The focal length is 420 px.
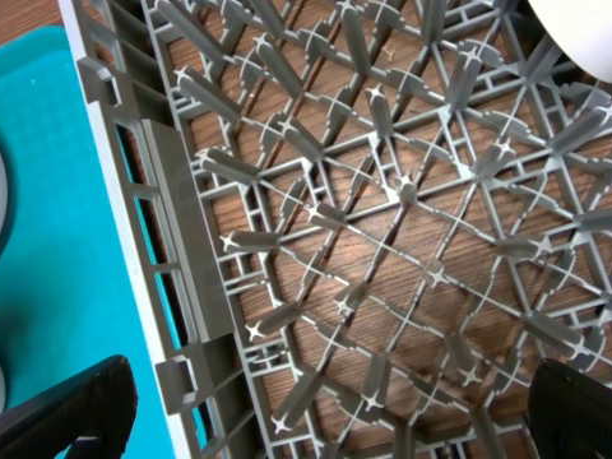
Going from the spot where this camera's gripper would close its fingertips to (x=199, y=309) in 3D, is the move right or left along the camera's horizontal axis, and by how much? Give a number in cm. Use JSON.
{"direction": "left", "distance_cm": 7.6}

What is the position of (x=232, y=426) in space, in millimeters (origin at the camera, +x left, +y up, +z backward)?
(49, -134, -284)

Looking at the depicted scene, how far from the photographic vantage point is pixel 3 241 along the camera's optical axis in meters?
0.392

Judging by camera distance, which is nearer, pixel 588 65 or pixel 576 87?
pixel 588 65

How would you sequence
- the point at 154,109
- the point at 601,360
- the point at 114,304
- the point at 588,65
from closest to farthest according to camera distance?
the point at 588,65 < the point at 601,360 < the point at 154,109 < the point at 114,304

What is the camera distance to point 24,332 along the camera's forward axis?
0.382 meters

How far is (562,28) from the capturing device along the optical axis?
0.196 meters

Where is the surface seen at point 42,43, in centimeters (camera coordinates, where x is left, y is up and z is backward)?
(23.5, 16.6, -38.0)

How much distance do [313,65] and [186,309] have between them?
8.01 inches

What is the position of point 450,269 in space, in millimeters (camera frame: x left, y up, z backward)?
(-104, -29, -291)

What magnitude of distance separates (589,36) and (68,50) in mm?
405

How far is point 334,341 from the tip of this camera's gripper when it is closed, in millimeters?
211

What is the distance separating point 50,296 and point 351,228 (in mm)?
275

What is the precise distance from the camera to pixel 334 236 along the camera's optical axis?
309 millimetres

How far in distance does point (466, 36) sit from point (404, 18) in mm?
47

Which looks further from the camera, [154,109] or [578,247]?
[154,109]

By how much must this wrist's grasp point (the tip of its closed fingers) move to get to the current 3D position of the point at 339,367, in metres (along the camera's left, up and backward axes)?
(-0.020, -0.069, -0.215)

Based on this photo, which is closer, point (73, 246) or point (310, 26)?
point (310, 26)

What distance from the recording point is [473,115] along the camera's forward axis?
0.928 feet

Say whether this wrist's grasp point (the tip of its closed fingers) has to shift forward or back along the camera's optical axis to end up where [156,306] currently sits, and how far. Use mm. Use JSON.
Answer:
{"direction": "forward", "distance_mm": 148}

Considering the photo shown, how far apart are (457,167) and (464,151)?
0.051 feet

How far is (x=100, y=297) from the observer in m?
0.363

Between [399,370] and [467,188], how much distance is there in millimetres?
139

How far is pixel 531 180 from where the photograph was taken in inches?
10.85

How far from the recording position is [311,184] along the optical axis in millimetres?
311

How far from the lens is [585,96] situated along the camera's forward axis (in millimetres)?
260

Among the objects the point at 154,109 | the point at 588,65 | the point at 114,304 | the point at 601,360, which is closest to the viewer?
the point at 588,65
